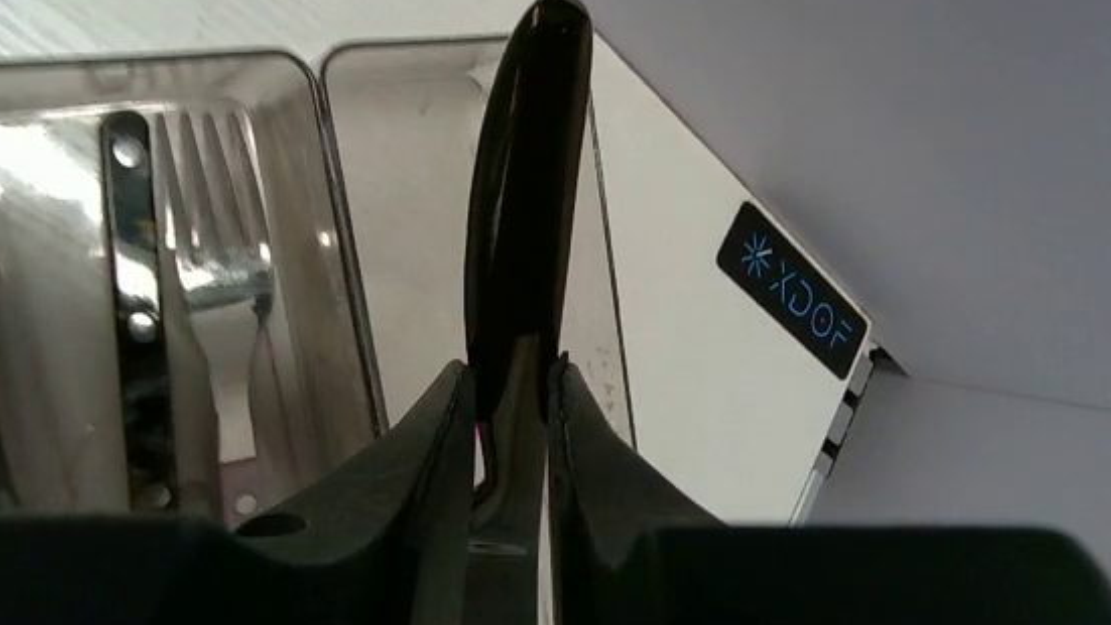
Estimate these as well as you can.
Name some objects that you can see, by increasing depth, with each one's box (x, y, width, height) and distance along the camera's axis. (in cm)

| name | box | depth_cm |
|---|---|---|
| black handled utensil | [101, 111, 78, 401] | 21.2 |
| silver metal fork | [155, 109, 135, 417] | 22.7 |
| clear plastic tray | [323, 36, 310, 406] | 25.7 |

